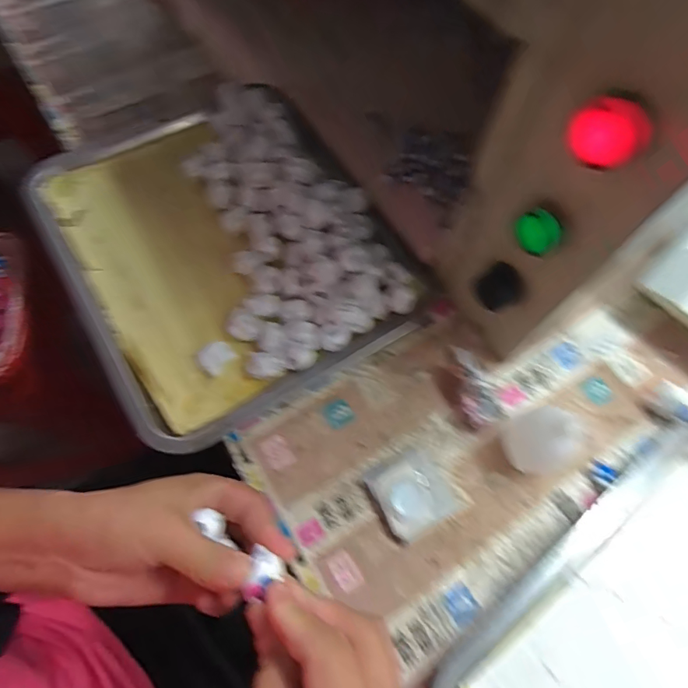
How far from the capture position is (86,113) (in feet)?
1.624

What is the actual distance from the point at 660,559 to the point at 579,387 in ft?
0.432

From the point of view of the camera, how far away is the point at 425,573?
1.036 feet

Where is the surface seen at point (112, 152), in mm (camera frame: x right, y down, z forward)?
(-233, -193, 458)

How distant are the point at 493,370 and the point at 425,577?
0.548 ft

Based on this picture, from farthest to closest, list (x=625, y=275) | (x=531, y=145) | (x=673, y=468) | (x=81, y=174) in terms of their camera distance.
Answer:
1. (x=81, y=174)
2. (x=625, y=275)
3. (x=673, y=468)
4. (x=531, y=145)

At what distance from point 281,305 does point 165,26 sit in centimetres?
46.3

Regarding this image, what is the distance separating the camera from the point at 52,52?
521mm

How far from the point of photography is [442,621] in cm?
30.6

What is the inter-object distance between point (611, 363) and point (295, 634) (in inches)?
12.95

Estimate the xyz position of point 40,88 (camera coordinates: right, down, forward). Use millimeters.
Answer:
(-334, -281, 500)

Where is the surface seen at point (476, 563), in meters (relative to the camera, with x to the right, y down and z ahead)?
(0.093, 0.154, 0.320)

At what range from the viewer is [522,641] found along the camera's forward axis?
30.1 centimetres

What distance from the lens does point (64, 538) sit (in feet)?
0.810

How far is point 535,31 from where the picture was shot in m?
0.207

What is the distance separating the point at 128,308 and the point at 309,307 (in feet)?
0.505

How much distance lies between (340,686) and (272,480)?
0.169 meters

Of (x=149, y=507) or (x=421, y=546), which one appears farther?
(x=421, y=546)

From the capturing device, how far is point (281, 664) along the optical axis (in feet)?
0.681

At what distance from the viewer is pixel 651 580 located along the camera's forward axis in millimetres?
321

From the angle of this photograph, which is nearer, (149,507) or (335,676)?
(335,676)

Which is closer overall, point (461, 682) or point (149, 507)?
point (149, 507)

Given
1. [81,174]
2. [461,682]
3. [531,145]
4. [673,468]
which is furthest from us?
[81,174]
